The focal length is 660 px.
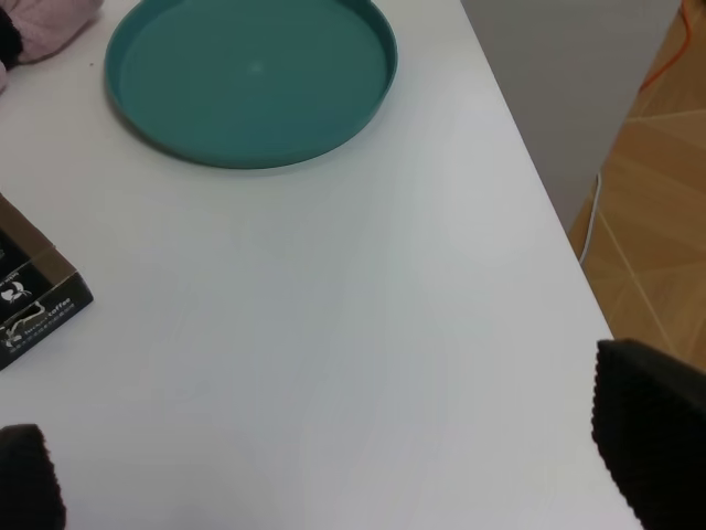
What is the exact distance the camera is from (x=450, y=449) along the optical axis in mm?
318

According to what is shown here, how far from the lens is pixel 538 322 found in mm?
360

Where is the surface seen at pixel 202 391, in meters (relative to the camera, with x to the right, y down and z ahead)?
(-0.074, 0.061, 0.331)

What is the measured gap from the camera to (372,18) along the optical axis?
49.3 cm

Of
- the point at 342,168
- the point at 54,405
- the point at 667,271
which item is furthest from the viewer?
the point at 667,271

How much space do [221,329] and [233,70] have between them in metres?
0.206

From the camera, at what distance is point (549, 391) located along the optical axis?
13.27 inches

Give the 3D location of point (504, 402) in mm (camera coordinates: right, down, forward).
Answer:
(77, 66, 333)

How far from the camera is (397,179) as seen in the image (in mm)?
417

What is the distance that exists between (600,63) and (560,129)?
0.355ft

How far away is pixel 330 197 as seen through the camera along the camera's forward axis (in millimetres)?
406

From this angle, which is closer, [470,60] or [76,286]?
[76,286]

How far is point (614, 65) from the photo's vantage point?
75.1 cm

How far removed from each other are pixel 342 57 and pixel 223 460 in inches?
11.62

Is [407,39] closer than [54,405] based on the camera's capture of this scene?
No

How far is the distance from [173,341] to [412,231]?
149mm

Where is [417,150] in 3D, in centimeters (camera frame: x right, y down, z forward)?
(4.3, -7.7, 43.2)

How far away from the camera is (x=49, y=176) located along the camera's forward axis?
0.408 m

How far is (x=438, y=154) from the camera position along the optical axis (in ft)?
1.414

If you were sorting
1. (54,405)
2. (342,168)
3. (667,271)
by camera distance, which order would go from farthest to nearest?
(667,271) > (342,168) > (54,405)

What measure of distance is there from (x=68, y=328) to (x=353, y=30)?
0.961 ft

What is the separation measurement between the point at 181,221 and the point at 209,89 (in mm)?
111

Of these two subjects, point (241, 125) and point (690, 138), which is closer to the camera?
point (241, 125)
